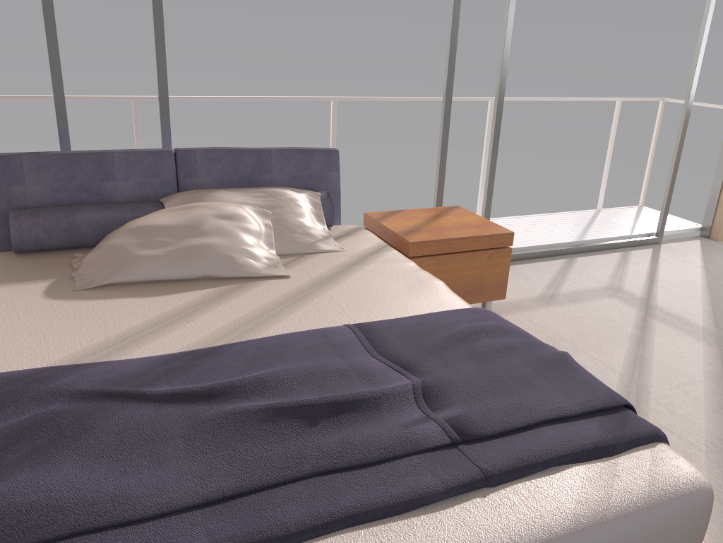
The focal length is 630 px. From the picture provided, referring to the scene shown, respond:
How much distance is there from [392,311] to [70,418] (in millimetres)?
1139

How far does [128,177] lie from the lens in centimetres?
290

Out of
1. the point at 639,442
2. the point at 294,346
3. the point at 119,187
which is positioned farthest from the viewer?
the point at 119,187

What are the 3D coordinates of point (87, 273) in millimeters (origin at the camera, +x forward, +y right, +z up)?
(2415, -1055, -10)

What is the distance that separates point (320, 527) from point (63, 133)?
2.62 m

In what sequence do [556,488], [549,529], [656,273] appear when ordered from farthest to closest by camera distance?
1. [656,273]
2. [556,488]
3. [549,529]

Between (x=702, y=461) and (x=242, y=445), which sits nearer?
(x=242, y=445)

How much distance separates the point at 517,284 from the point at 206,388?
2.92 meters

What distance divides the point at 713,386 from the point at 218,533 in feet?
8.73

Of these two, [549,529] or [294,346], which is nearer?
[549,529]

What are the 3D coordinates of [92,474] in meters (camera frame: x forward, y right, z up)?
(1.34, -0.58, -0.43)

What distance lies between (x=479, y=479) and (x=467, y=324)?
0.80 metres

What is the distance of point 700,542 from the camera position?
1.52 m

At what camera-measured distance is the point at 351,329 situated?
208 cm

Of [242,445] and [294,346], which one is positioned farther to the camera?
[294,346]

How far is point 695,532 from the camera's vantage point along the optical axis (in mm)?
1478

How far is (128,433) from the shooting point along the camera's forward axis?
4.87ft

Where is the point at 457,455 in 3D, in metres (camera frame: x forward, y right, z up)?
(1.49, 0.23, -0.44)

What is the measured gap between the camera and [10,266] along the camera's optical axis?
253cm

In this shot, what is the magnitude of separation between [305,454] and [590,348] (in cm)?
232

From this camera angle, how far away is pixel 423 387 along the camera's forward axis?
1703 millimetres

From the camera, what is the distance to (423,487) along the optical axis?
4.47 feet

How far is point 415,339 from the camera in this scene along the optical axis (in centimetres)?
202
